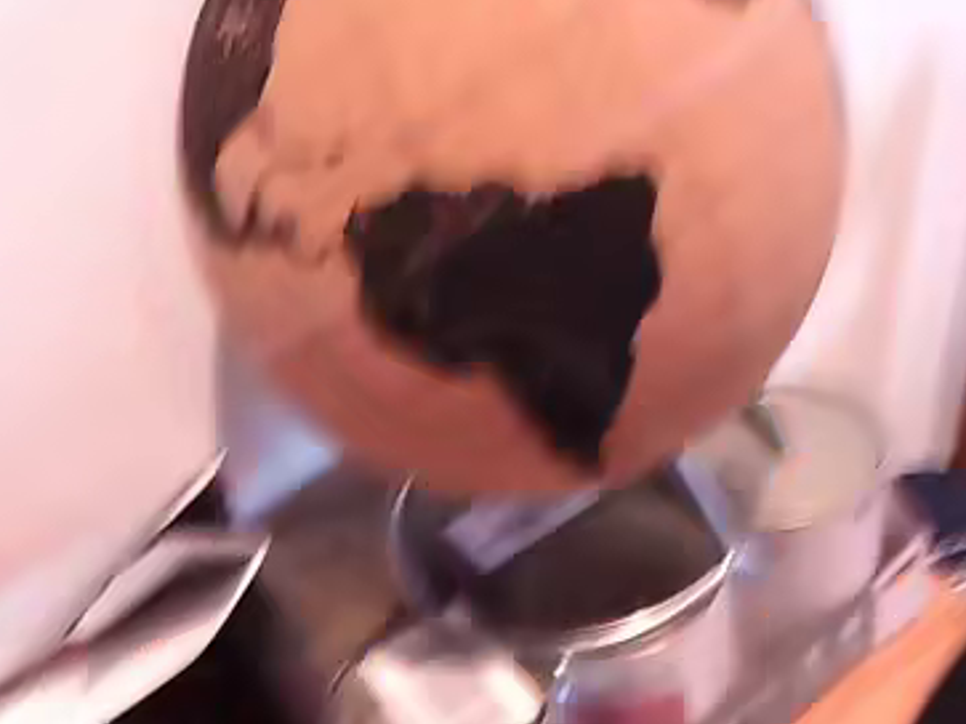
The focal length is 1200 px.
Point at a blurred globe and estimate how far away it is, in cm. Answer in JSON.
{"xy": [514, 161], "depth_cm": 34.6}
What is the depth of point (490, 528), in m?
0.568
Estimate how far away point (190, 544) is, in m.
0.443
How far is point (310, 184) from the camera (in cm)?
36.3
